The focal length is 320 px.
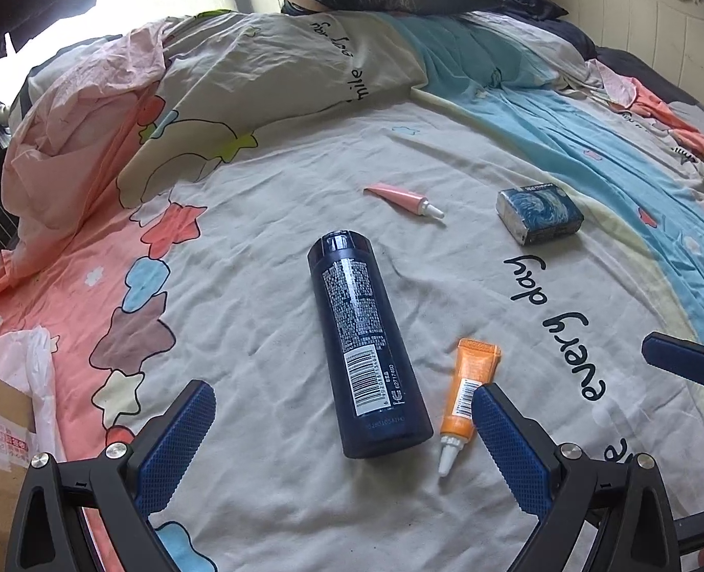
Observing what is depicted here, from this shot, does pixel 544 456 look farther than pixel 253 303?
No

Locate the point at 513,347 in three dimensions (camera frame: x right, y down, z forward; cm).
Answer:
(9.4, 3.5, 16.3)

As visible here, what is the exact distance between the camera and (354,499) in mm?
129

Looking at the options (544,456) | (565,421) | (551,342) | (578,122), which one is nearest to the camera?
(544,456)

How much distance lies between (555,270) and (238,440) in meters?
0.24

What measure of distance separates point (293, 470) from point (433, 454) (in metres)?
0.07

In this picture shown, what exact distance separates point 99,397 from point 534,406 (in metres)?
0.30

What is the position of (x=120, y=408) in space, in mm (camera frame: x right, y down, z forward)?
(-166, 87, 169)

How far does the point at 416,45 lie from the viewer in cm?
37.1

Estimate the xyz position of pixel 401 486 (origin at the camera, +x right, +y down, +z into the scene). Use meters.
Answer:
(0.025, 0.097, 0.129)

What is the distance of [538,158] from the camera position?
0.26 metres

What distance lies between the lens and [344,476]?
0.14 m

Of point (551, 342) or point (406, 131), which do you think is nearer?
point (551, 342)

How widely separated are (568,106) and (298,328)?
1.770 ft

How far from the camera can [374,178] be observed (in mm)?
275

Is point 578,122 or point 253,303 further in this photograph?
point 578,122

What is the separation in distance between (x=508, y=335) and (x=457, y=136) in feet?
0.81

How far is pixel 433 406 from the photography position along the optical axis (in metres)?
0.15

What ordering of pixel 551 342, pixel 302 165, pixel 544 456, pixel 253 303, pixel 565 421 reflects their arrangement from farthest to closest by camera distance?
pixel 302 165 > pixel 253 303 > pixel 551 342 > pixel 565 421 > pixel 544 456

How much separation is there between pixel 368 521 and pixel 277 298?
149mm

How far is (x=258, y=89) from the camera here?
1.066ft

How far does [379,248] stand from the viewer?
0.22m

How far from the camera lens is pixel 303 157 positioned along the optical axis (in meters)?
0.32
